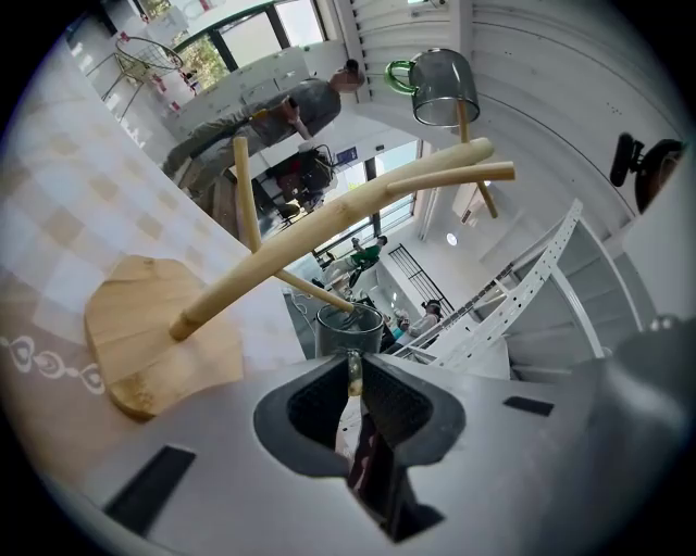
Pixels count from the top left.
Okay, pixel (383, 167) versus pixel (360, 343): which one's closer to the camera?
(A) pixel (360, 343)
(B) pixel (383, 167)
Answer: A
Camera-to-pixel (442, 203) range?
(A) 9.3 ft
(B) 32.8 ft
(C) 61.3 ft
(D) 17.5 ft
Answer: D
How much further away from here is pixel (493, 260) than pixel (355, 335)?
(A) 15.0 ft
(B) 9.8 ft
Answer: A
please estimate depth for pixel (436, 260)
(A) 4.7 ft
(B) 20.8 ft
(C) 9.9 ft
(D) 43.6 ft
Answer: B
